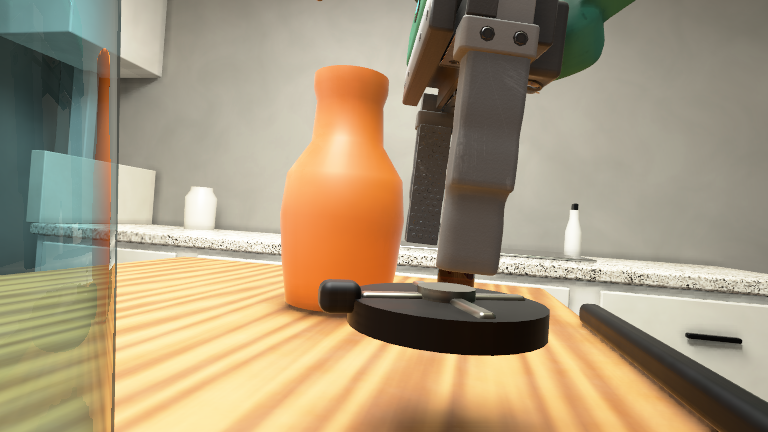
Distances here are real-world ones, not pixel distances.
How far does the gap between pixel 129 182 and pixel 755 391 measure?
118.18 inches

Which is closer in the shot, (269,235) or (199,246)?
(199,246)

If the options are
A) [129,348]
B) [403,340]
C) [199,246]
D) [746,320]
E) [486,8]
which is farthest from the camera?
[199,246]

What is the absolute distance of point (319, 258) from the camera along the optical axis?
0.54 m

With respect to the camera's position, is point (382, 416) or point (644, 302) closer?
point (382, 416)

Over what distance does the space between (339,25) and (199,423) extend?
8.268ft

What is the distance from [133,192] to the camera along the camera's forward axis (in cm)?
245.7

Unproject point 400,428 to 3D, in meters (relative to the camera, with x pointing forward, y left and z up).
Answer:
(0.258, -0.010, -0.132)

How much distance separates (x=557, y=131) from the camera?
2.19 metres

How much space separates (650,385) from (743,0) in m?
2.58

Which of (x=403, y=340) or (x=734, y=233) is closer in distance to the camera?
(x=403, y=340)

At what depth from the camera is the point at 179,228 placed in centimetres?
233.0

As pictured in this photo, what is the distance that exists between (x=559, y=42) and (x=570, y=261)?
1.65m

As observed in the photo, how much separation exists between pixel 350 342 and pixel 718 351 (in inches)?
59.44

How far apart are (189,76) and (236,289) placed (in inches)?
93.62

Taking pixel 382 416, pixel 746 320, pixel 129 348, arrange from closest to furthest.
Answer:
pixel 382 416
pixel 129 348
pixel 746 320

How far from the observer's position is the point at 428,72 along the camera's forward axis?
0.638 feet

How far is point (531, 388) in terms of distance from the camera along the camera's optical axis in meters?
0.34

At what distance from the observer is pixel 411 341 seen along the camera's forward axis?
0.20 meters

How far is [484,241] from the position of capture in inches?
5.50

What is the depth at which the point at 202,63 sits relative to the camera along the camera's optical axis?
8.520 feet

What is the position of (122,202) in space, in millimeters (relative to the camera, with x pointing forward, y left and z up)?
(2382, 1503, 78)

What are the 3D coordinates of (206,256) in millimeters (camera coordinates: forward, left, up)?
(1733, 742, -169)
